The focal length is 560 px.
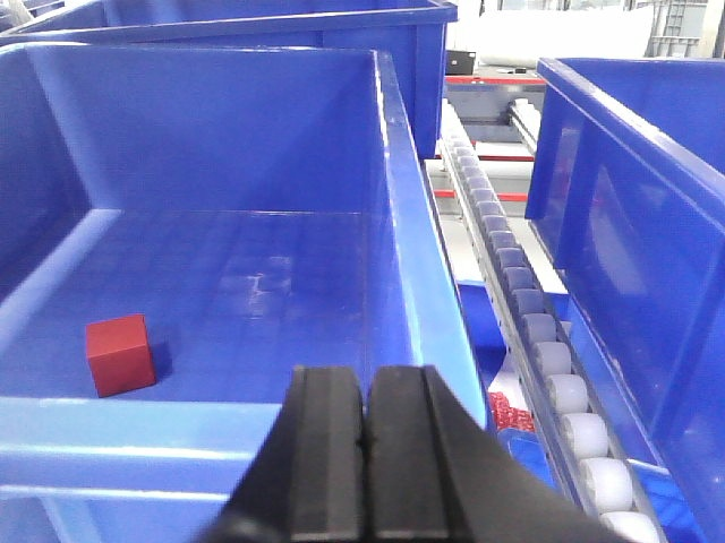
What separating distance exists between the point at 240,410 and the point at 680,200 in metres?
0.274

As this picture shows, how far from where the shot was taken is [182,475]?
0.132m

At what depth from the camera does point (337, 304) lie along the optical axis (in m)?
0.456

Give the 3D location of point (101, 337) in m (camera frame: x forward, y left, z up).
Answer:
(0.357, 0.164, -0.053)

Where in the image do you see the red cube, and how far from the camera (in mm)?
(119,354), 349 mm

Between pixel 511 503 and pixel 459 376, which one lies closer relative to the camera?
pixel 511 503

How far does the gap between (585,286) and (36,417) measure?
0.420m

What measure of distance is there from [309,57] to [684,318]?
379 millimetres

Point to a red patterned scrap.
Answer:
(510,417)

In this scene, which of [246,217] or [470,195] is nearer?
[246,217]

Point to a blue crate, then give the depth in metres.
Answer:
(385, 170), 0.271 metres

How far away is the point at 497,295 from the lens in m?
0.525

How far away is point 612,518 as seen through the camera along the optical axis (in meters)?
0.314

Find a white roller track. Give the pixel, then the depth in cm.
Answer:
[544,352], 42.7 cm

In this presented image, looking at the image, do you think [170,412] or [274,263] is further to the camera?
[274,263]

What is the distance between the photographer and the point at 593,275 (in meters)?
0.447

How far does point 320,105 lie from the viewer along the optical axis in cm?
54.3

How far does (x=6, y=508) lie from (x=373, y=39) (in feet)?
1.803

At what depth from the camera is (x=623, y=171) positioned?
38.2cm

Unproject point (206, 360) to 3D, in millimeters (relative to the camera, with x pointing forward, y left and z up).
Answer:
(397, 110, -76)

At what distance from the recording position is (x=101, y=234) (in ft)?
1.814
